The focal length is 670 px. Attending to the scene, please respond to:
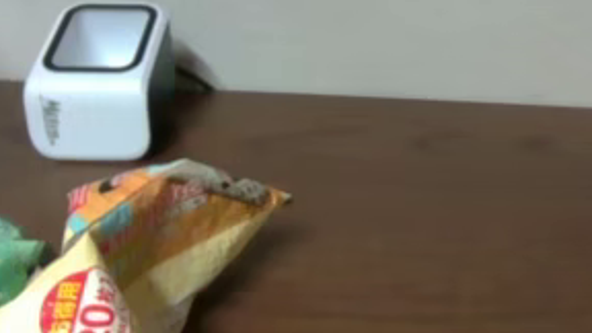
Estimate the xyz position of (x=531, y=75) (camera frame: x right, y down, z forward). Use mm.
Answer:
(209, -81, 572)

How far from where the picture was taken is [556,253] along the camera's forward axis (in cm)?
38.7

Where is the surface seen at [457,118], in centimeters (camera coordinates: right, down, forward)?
(13.9, -4.1, 56.2)

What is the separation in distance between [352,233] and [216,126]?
192 millimetres

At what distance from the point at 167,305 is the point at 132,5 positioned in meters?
0.310

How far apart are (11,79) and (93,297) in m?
0.478

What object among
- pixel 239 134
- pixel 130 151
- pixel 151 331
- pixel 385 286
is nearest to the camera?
pixel 151 331

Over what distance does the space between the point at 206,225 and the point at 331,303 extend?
3.18 inches

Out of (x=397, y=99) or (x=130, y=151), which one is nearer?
(x=130, y=151)

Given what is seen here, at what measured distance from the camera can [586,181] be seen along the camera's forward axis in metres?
0.462

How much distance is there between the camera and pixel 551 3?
1.773 ft

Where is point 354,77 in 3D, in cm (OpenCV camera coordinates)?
(5.5, -8.0, 60.5)

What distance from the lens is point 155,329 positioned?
0.315 meters

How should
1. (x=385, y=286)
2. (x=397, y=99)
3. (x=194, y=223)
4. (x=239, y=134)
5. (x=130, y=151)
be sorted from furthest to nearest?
(x=397, y=99), (x=239, y=134), (x=130, y=151), (x=385, y=286), (x=194, y=223)

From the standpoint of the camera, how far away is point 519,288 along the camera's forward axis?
362mm

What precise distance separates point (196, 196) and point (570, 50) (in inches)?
14.85

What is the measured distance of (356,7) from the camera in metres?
0.575

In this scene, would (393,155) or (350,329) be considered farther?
(393,155)

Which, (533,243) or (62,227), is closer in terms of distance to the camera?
(533,243)

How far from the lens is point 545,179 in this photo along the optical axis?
18.29 inches

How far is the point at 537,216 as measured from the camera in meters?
0.425

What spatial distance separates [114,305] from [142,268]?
2.64 inches

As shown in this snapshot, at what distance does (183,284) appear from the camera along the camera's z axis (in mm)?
333
